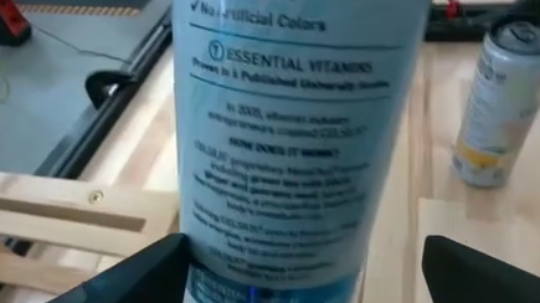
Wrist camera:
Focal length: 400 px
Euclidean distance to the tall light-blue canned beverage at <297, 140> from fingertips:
4.1 centimetres
